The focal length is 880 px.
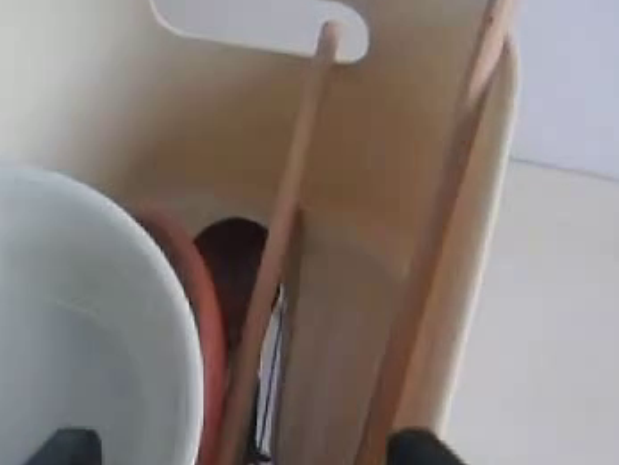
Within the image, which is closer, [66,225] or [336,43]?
[66,225]

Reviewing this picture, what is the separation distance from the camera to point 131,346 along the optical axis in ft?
0.74

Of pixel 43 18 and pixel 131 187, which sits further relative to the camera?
pixel 131 187

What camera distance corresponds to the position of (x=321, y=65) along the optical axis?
0.30m

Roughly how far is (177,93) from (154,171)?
1.82 inches

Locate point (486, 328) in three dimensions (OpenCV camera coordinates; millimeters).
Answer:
(68, 37, 347)

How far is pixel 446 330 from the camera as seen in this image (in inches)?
7.69

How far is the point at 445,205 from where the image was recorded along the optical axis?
8.64 inches

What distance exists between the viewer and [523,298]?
1.159 ft

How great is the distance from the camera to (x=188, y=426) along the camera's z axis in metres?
0.20

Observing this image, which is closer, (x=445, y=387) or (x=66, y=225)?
(x=445, y=387)

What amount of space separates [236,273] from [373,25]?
0.11 meters

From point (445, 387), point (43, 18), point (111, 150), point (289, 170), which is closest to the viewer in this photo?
point (445, 387)

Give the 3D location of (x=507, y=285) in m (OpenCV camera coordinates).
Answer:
(0.078, 0.021, 0.356)

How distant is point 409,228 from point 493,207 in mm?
141

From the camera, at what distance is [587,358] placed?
13.35 inches

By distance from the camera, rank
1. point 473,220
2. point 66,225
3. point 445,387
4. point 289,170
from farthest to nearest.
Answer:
point 289,170, point 66,225, point 473,220, point 445,387

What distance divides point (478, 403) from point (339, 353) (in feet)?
0.18

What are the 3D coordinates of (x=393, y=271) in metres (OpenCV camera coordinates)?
(0.034, 0.016, 0.359)

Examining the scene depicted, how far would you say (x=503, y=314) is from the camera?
0.35m

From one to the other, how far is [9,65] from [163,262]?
123mm

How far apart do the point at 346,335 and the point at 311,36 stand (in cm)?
11.6

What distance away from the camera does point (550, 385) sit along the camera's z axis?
33.5cm
